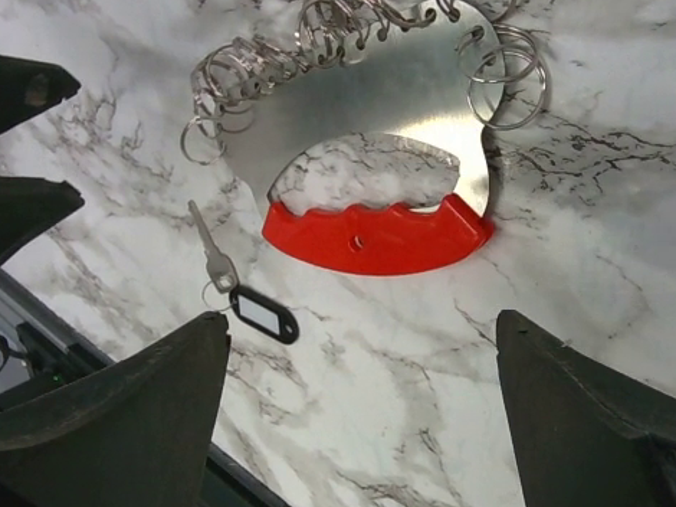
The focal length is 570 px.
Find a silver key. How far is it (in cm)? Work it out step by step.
Pixel: (220, 267)
Edges: (195, 203), (229, 290)
Span in pixels = sqrt((229 - 195)**2 + (290 - 203)**2) = 93 px
Real span ~ 5.0 cm
Distance = focal length * real span / span in pixels = 570 * 5.0 / 93 = 30.6 cm
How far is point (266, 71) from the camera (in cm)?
23.4
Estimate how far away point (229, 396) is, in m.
0.354
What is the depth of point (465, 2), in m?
0.173
